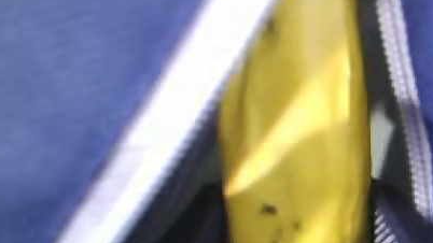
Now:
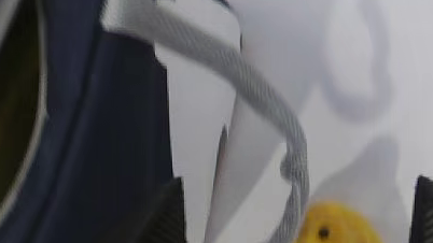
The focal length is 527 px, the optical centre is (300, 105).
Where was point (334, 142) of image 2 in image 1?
out of view
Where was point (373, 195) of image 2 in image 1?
out of view
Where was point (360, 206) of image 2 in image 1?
out of view
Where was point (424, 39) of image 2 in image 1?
out of view
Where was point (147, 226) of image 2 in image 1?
on the gripper
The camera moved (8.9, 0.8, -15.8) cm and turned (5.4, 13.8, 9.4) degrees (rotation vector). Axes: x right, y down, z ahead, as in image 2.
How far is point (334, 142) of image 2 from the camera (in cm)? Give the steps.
Match in image 1: out of view, so can't triangulate
Estimated depth ~ 40.2 cm
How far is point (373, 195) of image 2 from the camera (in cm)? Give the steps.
Match in image 1: out of view, so can't triangulate
Estimated depth ~ 38.7 cm
